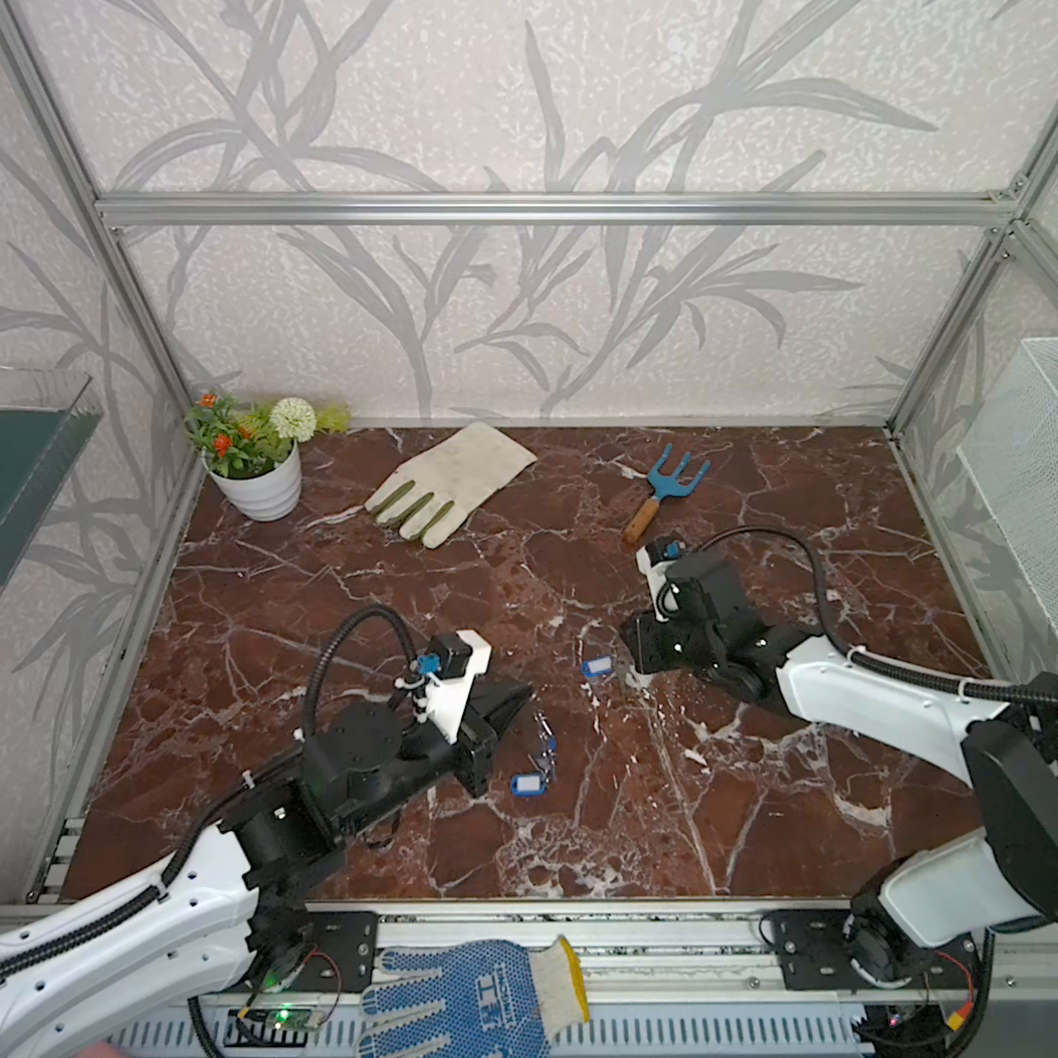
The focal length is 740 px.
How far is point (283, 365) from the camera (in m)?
1.198
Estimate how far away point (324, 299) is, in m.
1.099
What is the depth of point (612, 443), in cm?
122.7
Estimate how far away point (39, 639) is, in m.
0.888
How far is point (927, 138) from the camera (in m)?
0.929
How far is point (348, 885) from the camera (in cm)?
79.6
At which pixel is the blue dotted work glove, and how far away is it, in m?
(507, 990), 0.725 m
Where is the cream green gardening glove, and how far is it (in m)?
(431, 498), 1.116 m
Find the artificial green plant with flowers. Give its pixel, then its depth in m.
(240, 441), 1.008 m
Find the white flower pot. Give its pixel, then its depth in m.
(270, 494), 1.058 m
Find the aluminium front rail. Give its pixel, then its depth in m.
(666, 987), 0.741 m
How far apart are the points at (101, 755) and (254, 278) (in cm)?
66.3
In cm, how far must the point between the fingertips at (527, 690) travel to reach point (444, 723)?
10.3
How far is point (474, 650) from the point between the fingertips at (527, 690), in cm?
12.3
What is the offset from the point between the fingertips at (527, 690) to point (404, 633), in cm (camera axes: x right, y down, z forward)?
-10.4, -7.8, -11.2
